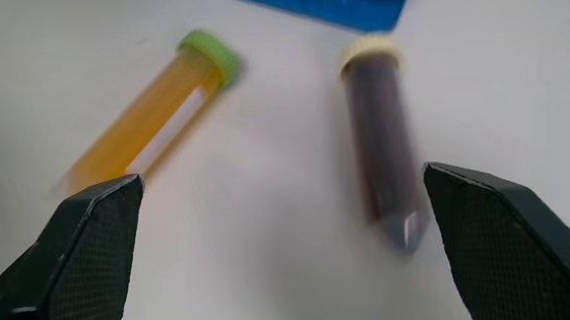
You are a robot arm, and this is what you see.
Q1. Say the depth of the yellow tube located at column 153, row 115. Roughly is fine. Answer in a sentence.
A1. The yellow tube located at column 153, row 115 appears at a camera distance of 21 centimeters.

Q2. Determine whether the brown tube located at column 380, row 141 is wider than 5 centimeters.
A2. no

Q3. I need the actual distance from the brown tube located at column 380, row 141 to the yellow tube located at column 153, row 115, not the on-screen one. Roughly is fine. Answer in a sentence.
A3. The real-world distance between the brown tube located at column 380, row 141 and the yellow tube located at column 153, row 115 is approximately 11 centimeters.

Q4. How far from the camera would you say the brown tube located at column 380, row 141 is? Roughly is fine. Answer in a sentence.
A4. The brown tube located at column 380, row 141 appears at a camera distance of 19 centimeters.

